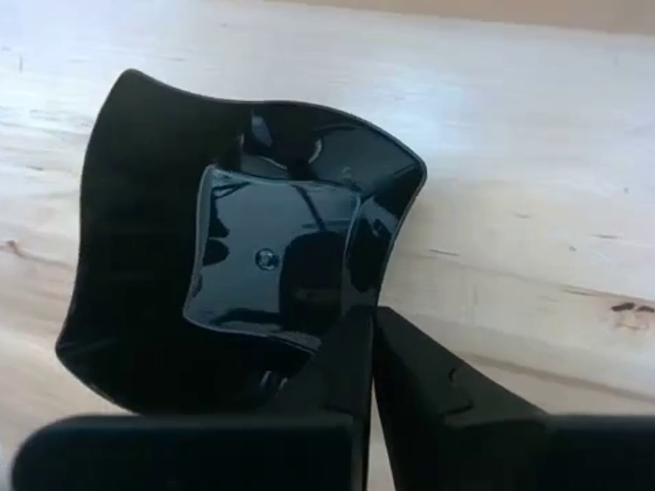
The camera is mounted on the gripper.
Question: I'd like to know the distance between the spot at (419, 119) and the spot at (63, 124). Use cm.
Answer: about 12.4 cm

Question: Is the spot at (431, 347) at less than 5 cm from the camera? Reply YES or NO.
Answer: NO

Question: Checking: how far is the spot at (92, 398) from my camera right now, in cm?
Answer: about 16.3 cm

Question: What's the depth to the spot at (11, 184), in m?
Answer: about 0.165 m

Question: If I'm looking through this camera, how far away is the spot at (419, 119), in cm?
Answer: about 13.1 cm

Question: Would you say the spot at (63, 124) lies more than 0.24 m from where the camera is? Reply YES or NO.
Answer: NO

